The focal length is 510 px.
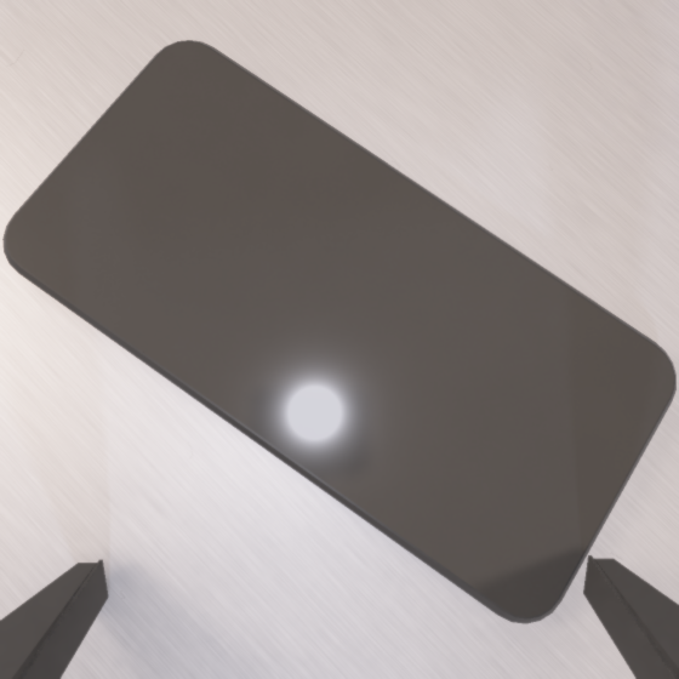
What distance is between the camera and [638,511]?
0.13 meters

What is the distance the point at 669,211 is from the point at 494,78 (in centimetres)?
6.2

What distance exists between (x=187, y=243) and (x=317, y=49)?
69mm

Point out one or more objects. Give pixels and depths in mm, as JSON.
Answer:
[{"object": "phone", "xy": [349, 325], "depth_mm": 124}]

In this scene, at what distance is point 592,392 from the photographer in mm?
125

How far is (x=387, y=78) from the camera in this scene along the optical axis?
14.5 centimetres

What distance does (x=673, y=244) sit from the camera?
0.14 m

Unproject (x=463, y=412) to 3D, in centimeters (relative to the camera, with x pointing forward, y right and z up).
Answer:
(12.2, 3.0, -1.7)

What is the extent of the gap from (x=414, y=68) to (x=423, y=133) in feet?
0.07

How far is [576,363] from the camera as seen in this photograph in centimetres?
12.6

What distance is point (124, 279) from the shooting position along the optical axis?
0.12 metres

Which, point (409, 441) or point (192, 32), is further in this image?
point (192, 32)

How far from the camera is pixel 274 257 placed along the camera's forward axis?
0.413 ft

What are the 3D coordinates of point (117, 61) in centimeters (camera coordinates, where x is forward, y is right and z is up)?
(14.1, -6.1, 7.7)

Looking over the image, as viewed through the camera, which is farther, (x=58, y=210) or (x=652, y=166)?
(x=652, y=166)

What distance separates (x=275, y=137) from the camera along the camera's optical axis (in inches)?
5.17

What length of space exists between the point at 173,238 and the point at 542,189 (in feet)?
0.33

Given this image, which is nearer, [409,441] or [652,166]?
[409,441]
